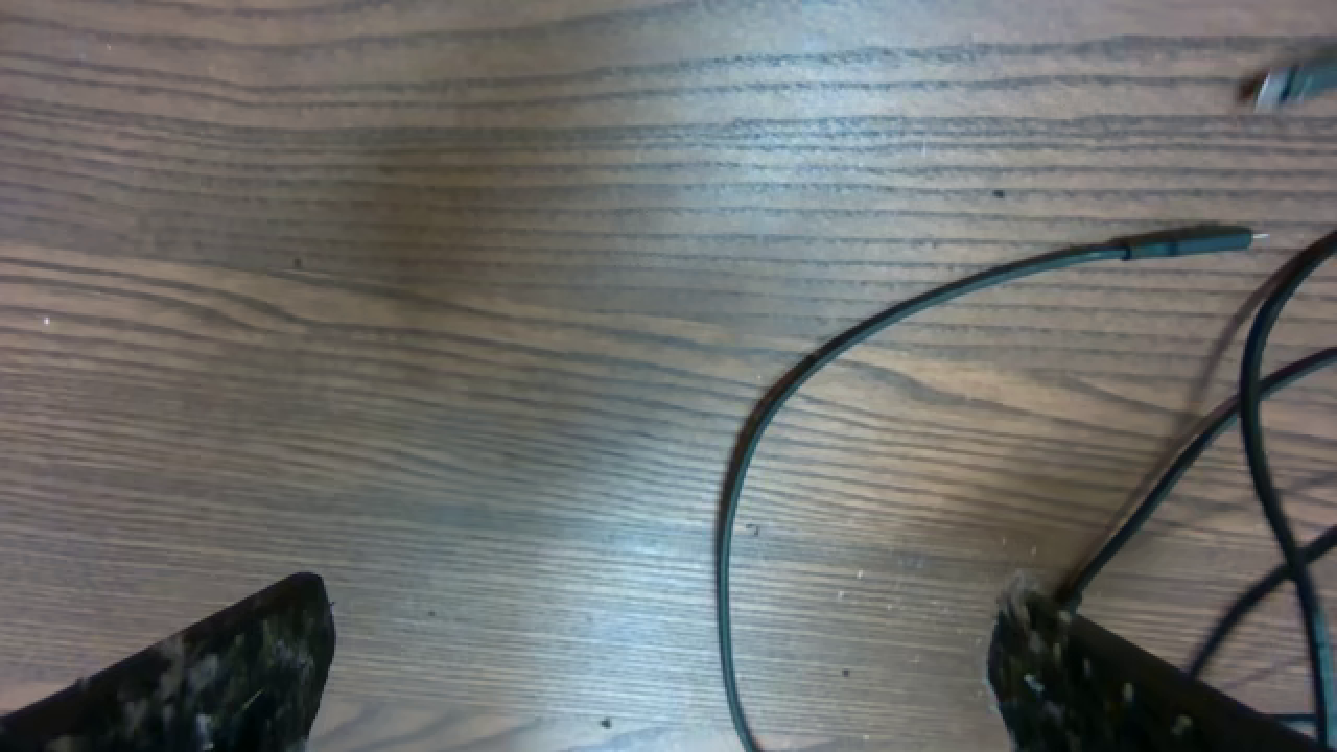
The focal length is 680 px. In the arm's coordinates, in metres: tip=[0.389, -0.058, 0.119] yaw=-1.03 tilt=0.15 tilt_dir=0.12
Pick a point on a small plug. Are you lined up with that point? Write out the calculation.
Small plug: at (1208, 239)
Going straight down, the gripper lands at: (643, 361)
Gap right in the picture ≈ 0.175 m
Gap up in the picture ≈ 0.039 m
Picture right, in the arm's axes = (cos(yaw), sin(yaw)) = (cos(-1.03), sin(-1.03)) = (0.515, -0.857)
Picture up, in the arm's axes = (-sin(yaw), cos(yaw)) = (0.857, 0.515)
Move = gap right × picture right + gap up × picture up = 0.175 × (0.515, -0.857) + 0.039 × (0.857, 0.515) = (0.124, -0.130) m
Goal = tip + move = (0.389, -0.058) + (0.124, -0.130) = (0.513, -0.188) m
Length of the move = √(0.124² + (-0.130)²) = 0.180 m
Lined up (within 0.02 m)? 0.180 ≥ 0.02, so no
